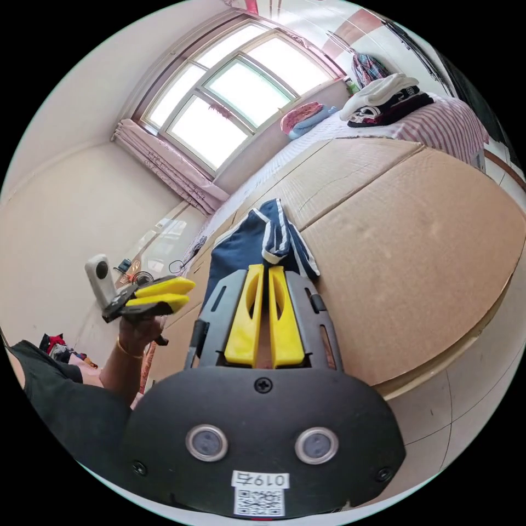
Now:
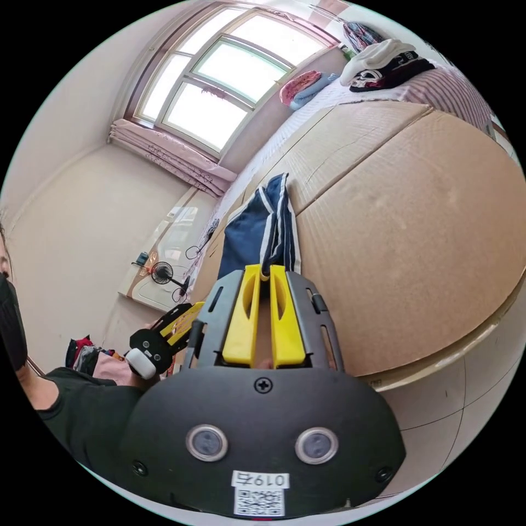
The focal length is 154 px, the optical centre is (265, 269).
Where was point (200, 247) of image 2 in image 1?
[185, 262]
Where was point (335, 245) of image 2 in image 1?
[324, 271]
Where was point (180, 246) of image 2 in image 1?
[164, 259]
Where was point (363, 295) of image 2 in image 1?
[350, 317]
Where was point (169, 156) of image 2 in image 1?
[167, 166]
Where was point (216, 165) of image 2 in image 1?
[211, 183]
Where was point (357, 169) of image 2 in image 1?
[348, 201]
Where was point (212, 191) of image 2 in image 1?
[203, 208]
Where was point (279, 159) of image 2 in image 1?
[272, 185]
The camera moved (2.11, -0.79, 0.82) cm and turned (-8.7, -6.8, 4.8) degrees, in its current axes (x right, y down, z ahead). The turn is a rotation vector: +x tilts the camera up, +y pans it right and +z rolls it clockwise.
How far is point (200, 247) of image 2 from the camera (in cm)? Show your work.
Match in image 1: (185, 262)
Lens distortion: too large to triangulate
Depth by eye: about 248.7 cm
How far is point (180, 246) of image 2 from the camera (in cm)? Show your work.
Match in image 1: (164, 259)
Lens distortion: too large to triangulate
Depth by eye: about 278.3 cm
